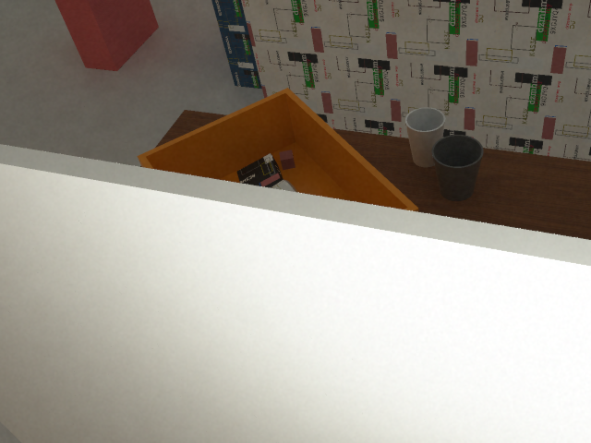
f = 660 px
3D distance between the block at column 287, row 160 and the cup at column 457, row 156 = 12 inches
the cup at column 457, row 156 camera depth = 45 inches
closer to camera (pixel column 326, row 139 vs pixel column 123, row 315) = Pixel column 123, row 315
